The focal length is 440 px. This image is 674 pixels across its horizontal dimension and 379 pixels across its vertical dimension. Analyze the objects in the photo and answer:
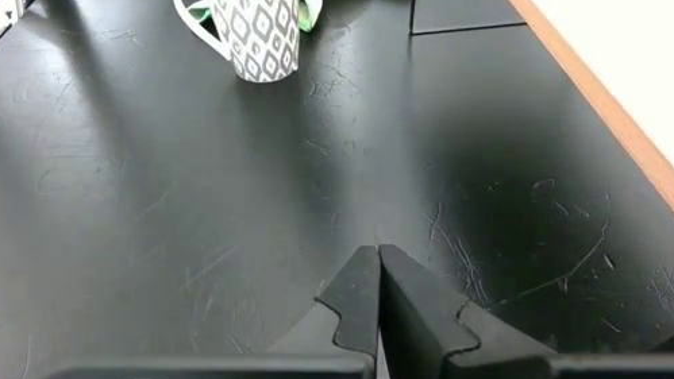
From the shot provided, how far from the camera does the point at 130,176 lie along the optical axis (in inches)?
13.85

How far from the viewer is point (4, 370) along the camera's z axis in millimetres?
249

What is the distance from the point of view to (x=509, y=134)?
1.171 feet

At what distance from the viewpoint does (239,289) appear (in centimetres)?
27.6

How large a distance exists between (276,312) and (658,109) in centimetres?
21.2

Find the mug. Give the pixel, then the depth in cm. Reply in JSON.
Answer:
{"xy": [253, 24], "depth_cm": 37.6}

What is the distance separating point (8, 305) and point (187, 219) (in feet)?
0.402

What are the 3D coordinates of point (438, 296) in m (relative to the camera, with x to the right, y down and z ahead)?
(0.017, 0.018, 0.074)

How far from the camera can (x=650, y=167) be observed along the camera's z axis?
0.145 metres

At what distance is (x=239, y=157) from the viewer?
1.177 feet

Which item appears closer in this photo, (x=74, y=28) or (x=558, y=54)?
(x=558, y=54)

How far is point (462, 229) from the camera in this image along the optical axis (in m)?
0.295

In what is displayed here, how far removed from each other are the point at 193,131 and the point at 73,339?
0.192 m

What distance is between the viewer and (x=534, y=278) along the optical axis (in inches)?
10.52

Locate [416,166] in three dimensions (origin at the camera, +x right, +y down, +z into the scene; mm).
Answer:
(61, -18, 339)

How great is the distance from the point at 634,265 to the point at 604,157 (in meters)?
0.099

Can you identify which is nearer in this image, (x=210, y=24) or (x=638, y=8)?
(x=638, y=8)

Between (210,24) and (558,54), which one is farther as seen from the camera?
(210,24)
